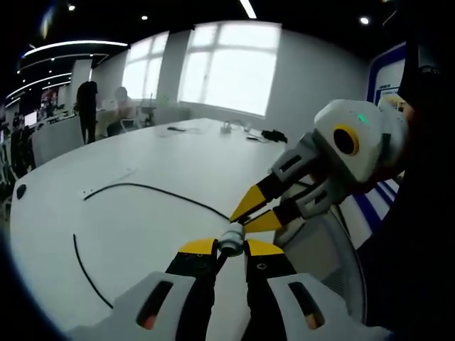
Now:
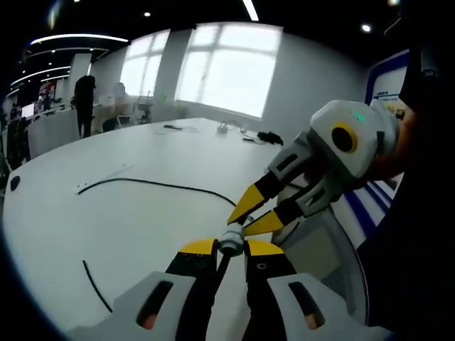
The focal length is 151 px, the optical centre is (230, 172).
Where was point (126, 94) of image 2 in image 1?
[129, 97]
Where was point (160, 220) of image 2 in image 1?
[164, 223]
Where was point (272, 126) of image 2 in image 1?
[276, 124]
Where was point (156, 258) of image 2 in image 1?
[160, 260]
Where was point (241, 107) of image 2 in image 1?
[244, 106]
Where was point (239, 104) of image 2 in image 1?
[242, 102]
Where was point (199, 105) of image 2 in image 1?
[202, 105]
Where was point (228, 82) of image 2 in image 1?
[230, 81]
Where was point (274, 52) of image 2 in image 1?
[275, 49]
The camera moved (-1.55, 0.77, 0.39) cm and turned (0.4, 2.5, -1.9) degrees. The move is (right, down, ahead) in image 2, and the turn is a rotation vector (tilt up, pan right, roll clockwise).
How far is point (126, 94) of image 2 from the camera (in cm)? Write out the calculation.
In image 1: (129, 97)
Lens distortion: too large to triangulate
Depth by eye ≈ 221.3 cm
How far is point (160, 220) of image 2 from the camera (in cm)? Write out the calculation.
In image 1: (164, 223)
Lens distortion: too large to triangulate
Depth by eye ≈ 34.3 cm
